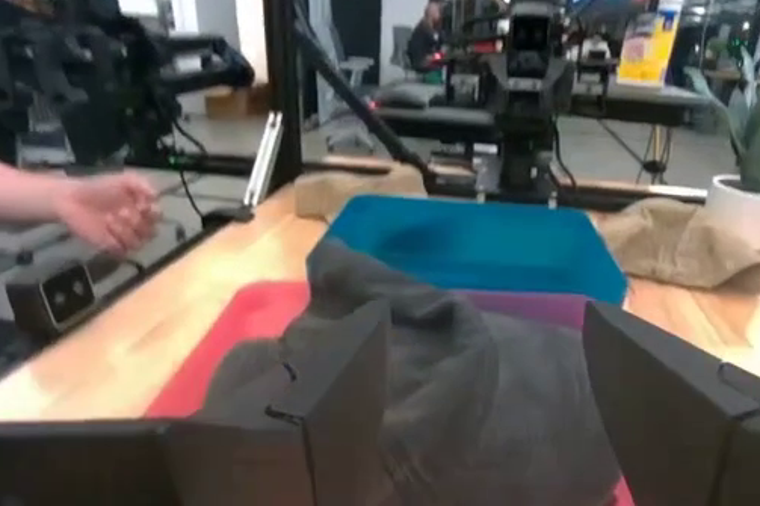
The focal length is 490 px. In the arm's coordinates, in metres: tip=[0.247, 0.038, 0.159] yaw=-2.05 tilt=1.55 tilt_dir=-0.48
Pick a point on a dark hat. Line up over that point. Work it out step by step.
Dark hat: pixel (419, 370)
Spot straight below the gripper: below the picture
Offset right in the picture ≈ -0.018 m
Offset up in the picture ≈ 0.107 m
Picture right, in the arm's axes = (cos(yaw), sin(yaw)) = (cos(-2.05), sin(-2.05)) = (-0.461, -0.887)
Picture up, in the arm's axes = (-sin(yaw), cos(yaw)) = (0.887, -0.461)
Move = offset right · picture right + offset up · picture up = -0.018 · (-0.461, -0.887) + 0.107 · (0.887, -0.461) = (0.103, -0.033) m
New position = tip + move = (0.247, 0.038) + (0.103, -0.033) = (0.350, 0.005) m
Length of the move = √(0.103² + (-0.033)²) = 0.108 m
Lined up to begin with (within 0.02 m)? 0.108 ≥ 0.02, so no
